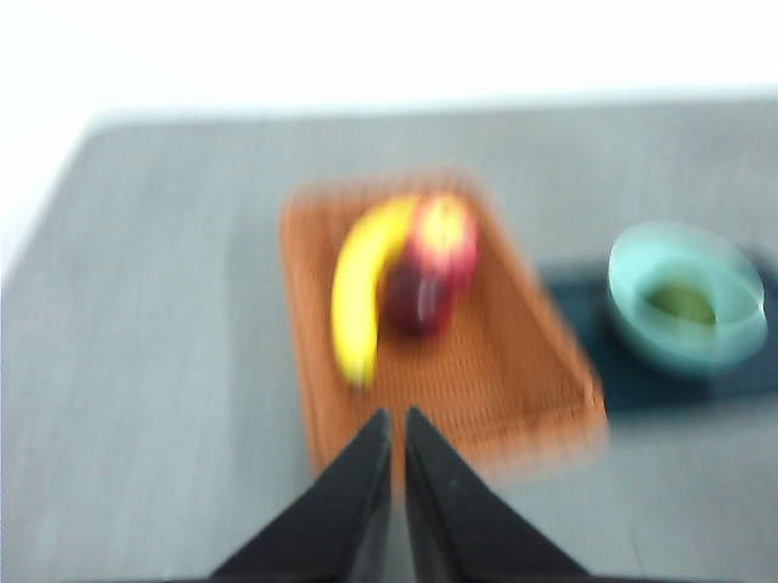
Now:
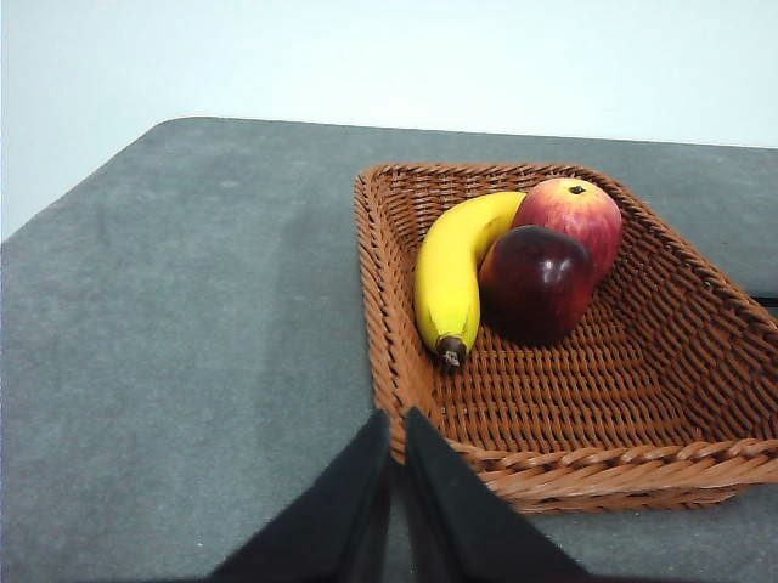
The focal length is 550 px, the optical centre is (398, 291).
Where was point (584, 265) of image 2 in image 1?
[448, 299]
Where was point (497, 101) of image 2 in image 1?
[399, 84]
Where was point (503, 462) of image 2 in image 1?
hidden
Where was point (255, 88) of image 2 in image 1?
[173, 88]
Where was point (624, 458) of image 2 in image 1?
hidden
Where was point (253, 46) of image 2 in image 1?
[165, 51]
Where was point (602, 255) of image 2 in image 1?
[466, 280]
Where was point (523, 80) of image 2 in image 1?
[420, 65]
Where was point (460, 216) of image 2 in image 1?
[362, 252]
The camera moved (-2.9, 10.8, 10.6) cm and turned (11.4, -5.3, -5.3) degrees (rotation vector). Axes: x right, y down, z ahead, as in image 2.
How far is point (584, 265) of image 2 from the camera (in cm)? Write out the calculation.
In image 1: (448, 299)
Lens distortion: small
With the camera's turn undone = (448, 299) rotated by (-11.4, 5.3, 5.3) degrees = (496, 418)
Shift in y = 418 - 265 = 153 px
Pixels from centre = 418 - 291 = 127 px
Depth = (focal length * move down - pixels from centre * move ahead) / shift = (550 * 10.8 - 127 * 10.6) / 153 = (5940 - 1346.2) / 153 = 4593.8 / 153 = 30.0 cm
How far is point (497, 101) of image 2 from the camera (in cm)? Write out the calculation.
In image 1: (399, 84)
Lens distortion: small
With the camera's turn undone = (399, 84) rotated by (-11.4, 5.3, 5.3) degrees = (462, 204)
Shift in y = 204 - 101 = 103 px
Pixels from centre = 204 - 291 = -87 px
Depth = (focal length * move down - pixels from centre * move ahead) / shift = (550 * 10.8 - (-87) * 10.6) / 103 = (5940 - (-922.2)) / 103 = 6862.2 / 103 = 66.6 cm
